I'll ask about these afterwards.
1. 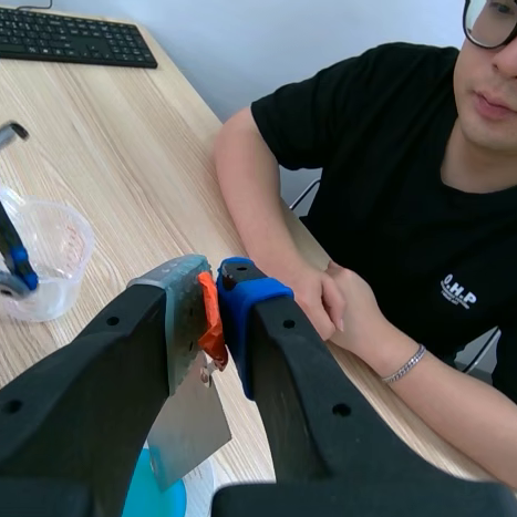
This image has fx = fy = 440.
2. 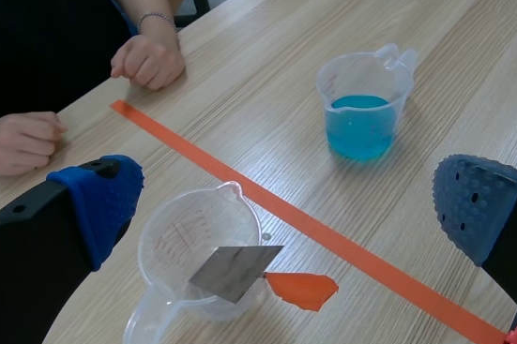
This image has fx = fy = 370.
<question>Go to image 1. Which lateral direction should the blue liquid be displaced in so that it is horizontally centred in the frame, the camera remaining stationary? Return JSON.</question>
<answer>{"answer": "right"}</answer>
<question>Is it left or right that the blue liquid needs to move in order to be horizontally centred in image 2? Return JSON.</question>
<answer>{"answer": "left"}</answer>
